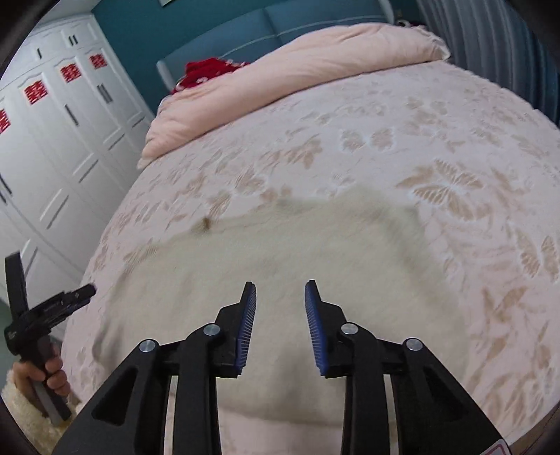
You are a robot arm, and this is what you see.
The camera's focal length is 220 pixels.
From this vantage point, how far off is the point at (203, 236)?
0.354 meters
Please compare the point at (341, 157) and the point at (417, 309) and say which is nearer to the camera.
The point at (417, 309)
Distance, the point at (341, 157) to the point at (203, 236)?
0.281 meters
